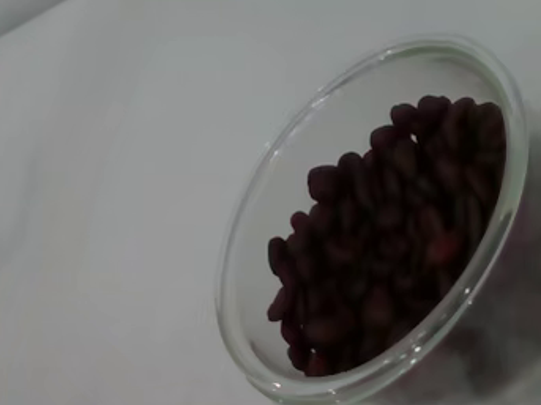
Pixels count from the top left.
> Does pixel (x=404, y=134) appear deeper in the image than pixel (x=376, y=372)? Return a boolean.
True
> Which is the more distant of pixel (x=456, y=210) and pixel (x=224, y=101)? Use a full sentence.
Between pixel (x=224, y=101) and pixel (x=456, y=210), the one that lies farther from the camera is pixel (x=224, y=101).
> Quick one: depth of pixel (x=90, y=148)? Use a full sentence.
The distance between the lens and pixel (x=90, y=148) is 49.1 centimeters.
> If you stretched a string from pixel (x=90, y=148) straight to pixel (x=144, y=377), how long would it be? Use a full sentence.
The Euclidean distance from pixel (x=90, y=148) to pixel (x=144, y=377) measures 16.8 centimeters.
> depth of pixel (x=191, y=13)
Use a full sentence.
Pixel (x=191, y=13) lies at roughly 47.3 centimeters from the camera.
